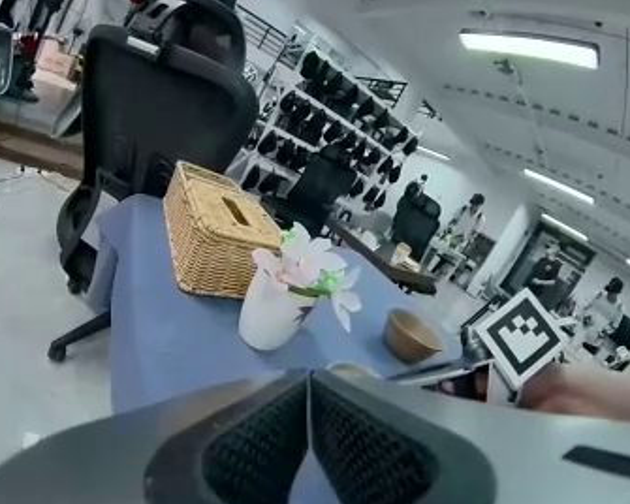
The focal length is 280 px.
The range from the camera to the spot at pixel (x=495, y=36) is 1.7 m.
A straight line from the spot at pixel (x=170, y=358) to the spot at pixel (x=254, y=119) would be 0.5 m long.
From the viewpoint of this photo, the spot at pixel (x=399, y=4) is 2.2 m away.
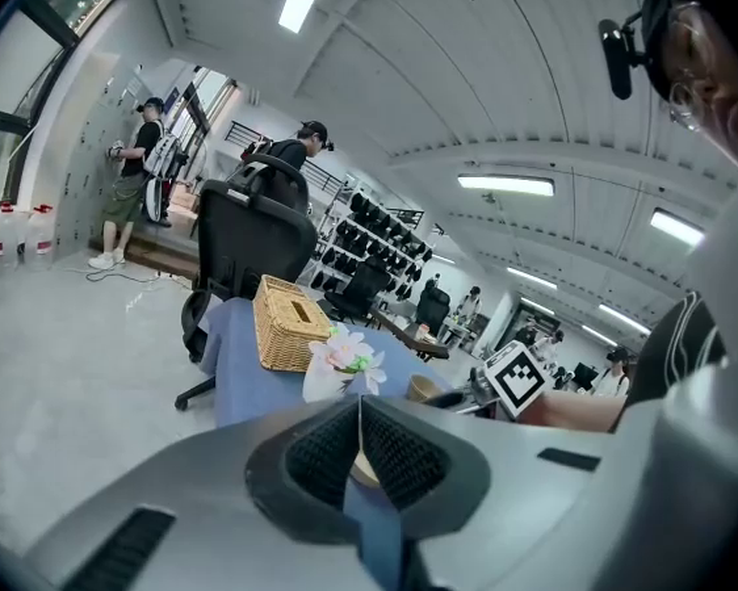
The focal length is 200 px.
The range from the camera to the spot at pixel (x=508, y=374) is 0.2 m.
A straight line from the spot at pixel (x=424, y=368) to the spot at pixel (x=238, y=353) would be 0.6 m long.
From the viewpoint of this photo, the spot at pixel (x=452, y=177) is 2.8 m away.
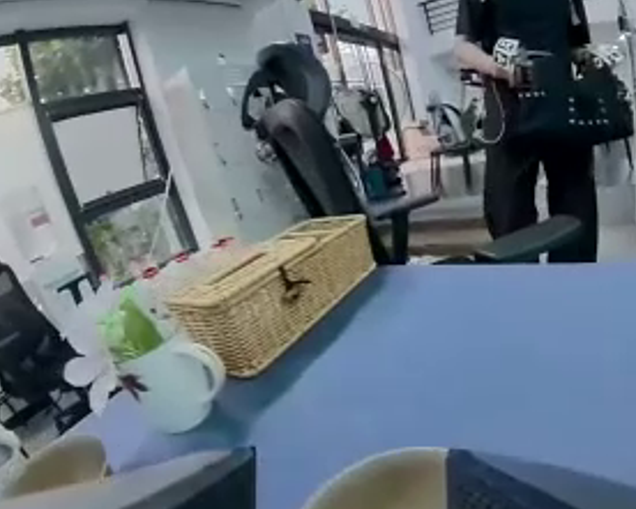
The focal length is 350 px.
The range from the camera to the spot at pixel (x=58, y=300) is 1.8 m.
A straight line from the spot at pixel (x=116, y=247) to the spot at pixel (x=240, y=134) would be 1.4 m long.
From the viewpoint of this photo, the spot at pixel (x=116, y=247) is 2.7 m away.
